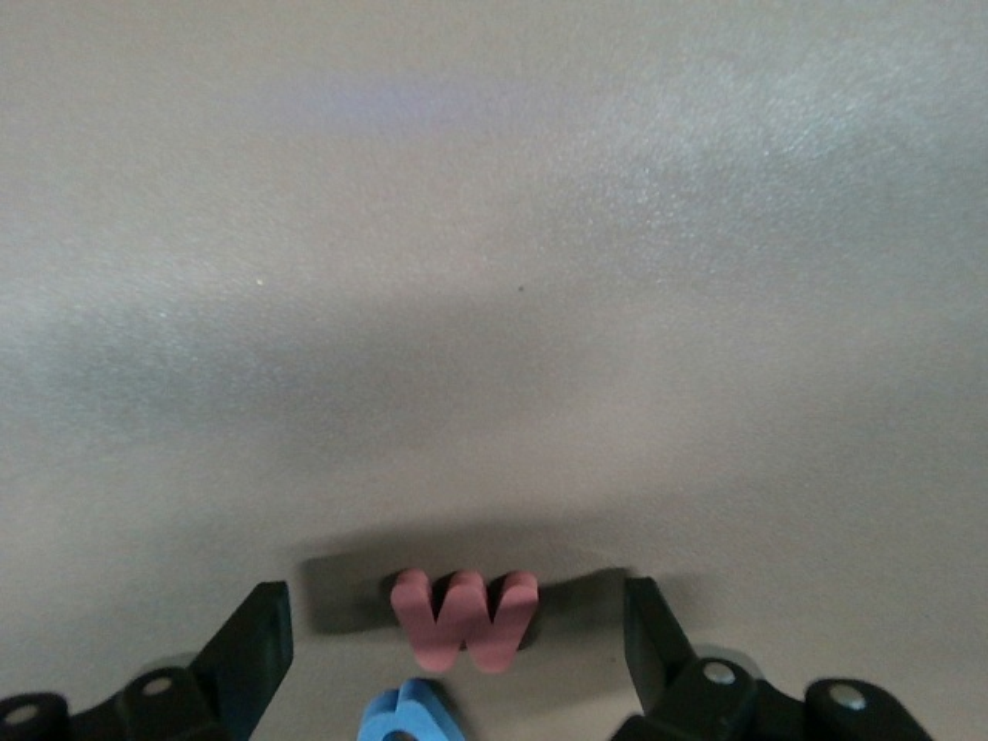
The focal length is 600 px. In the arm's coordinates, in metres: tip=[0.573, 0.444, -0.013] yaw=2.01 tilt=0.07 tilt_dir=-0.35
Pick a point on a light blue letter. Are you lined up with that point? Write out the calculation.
Light blue letter: at (414, 713)
Going straight down, the gripper lands at: (458, 590)
Error right in the picture ≈ -0.010 m
Error up in the picture ≈ -0.026 m
Picture right, in the arm's axes = (cos(yaw), sin(yaw)) = (cos(2.01), sin(2.01)) = (-0.425, 0.905)
Picture up, in the arm's axes = (-sin(yaw), cos(yaw)) = (-0.905, -0.425)
Move = error right * picture right + error up * picture up = -0.010 * (-0.425, 0.905) + (-0.026) * (-0.905, -0.425) = (0.028, 0.002) m
Target = tip + move = (0.573, 0.444) + (0.028, 0.002) = (0.601, 0.446) m
Distance to move = sqrt(0.028^2 + 0.002^2) = 0.028 m
Lined up (within 0.02 m)? 0.028 >= 0.02, so no
